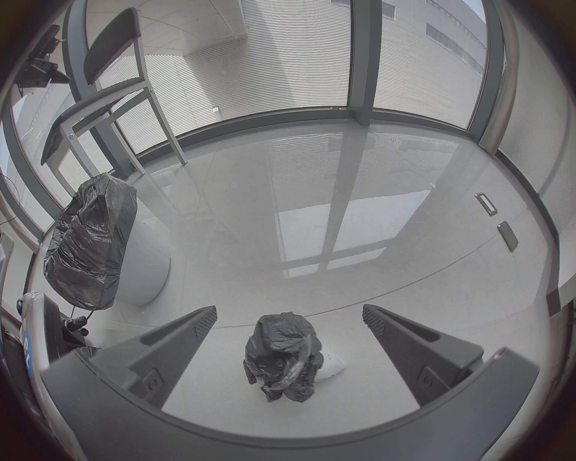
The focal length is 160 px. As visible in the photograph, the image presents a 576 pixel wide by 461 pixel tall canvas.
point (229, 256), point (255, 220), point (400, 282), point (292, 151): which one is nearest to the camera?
point (400, 282)

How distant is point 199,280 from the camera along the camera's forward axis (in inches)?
11.90

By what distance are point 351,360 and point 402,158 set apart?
0.698 metres

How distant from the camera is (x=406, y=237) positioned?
12.34 inches

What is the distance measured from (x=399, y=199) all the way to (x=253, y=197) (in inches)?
16.62

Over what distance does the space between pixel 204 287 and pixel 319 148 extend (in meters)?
0.602

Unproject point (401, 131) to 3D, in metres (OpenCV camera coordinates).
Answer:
(0.665, -0.573, 0.680)

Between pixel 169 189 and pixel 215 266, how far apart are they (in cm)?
45.0

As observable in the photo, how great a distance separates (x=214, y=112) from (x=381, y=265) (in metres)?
1.035

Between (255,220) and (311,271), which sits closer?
(311,271)

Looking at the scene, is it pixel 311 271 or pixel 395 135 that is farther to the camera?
pixel 395 135

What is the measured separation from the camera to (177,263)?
1.084ft

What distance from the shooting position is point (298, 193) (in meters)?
0.426

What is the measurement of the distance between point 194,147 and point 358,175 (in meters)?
0.837

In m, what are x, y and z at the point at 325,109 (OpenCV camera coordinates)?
(0.206, -0.657, 0.705)

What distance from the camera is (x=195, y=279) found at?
0.994 feet

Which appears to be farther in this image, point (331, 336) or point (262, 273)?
point (262, 273)

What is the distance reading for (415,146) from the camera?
1.909 ft

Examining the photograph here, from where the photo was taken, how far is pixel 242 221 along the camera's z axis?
15.16 inches

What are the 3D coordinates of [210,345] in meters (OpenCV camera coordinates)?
(-0.141, 0.210, 0.223)

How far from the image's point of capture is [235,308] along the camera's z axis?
0.264 metres

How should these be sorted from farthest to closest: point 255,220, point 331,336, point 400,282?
point 255,220 → point 400,282 → point 331,336

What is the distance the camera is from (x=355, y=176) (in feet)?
1.482
